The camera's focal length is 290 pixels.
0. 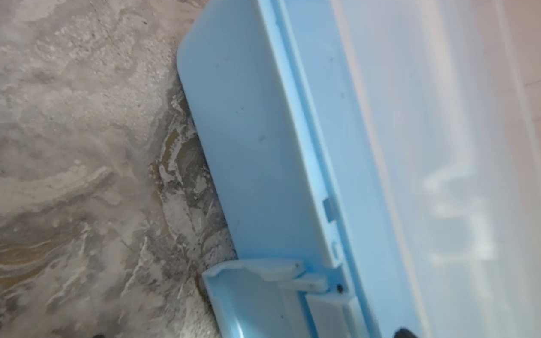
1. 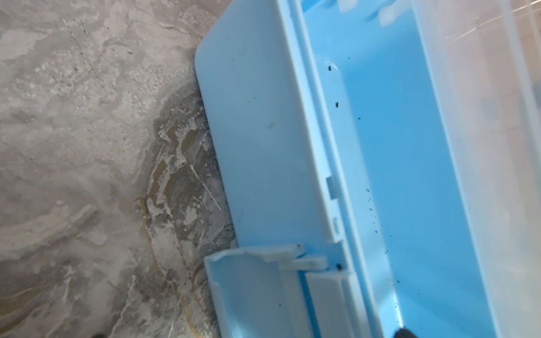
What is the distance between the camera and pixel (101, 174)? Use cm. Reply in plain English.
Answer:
Roughly 11.3 cm from the viewpoint.
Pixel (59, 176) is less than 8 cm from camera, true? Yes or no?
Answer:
no
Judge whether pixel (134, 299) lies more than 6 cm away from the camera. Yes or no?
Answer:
yes
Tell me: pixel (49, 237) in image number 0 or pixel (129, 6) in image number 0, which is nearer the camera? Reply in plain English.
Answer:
Pixel (49, 237) in image number 0 is in front.
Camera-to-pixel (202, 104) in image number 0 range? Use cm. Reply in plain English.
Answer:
Its depth is about 13.2 cm.
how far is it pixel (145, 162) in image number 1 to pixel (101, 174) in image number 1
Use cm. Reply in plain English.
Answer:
~1.9 cm
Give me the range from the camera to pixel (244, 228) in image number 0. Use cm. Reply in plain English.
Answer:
Roughly 13.2 cm.
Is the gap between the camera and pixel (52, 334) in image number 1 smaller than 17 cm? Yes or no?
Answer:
yes
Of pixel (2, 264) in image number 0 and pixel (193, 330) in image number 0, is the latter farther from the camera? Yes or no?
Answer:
yes
